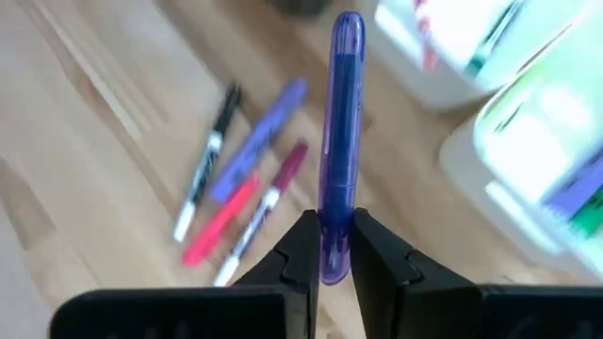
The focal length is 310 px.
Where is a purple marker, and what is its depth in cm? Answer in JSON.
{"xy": [241, 163], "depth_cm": 24.4}
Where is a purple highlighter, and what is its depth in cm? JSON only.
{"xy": [346, 67], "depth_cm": 8.9}
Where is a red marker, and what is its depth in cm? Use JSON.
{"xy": [200, 249], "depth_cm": 24.2}
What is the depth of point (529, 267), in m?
0.24
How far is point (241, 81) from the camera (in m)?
0.27
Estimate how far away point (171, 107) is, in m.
0.27
